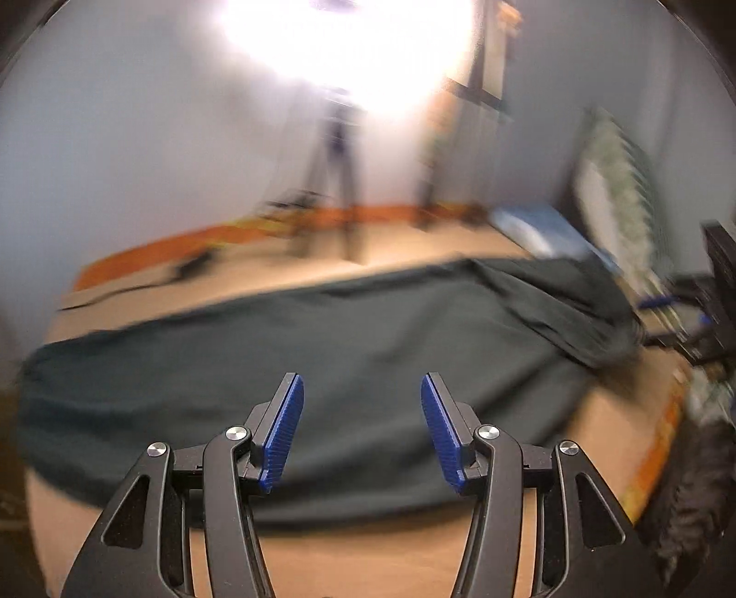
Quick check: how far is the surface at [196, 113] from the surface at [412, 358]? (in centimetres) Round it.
40 cm
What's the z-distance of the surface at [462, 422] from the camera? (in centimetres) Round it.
8 cm
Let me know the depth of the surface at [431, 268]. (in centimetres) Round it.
35 cm
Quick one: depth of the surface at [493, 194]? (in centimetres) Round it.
54 cm
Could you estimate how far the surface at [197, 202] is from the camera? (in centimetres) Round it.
35 cm
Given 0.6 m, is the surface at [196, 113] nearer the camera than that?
yep
